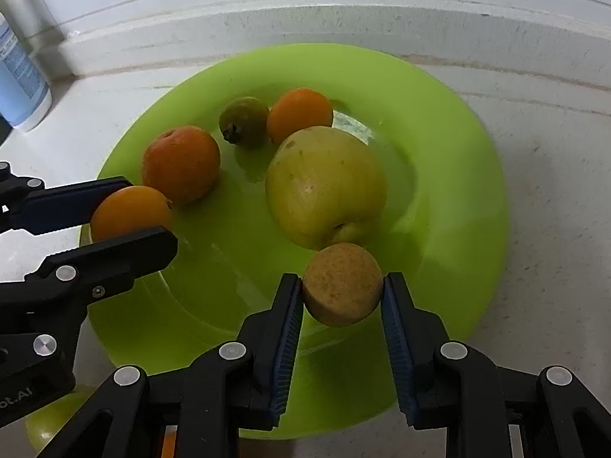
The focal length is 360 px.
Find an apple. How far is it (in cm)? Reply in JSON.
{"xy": [325, 179], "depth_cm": 13.0}
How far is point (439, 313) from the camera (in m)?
0.128
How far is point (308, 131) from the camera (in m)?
0.141
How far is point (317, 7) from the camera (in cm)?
21.5
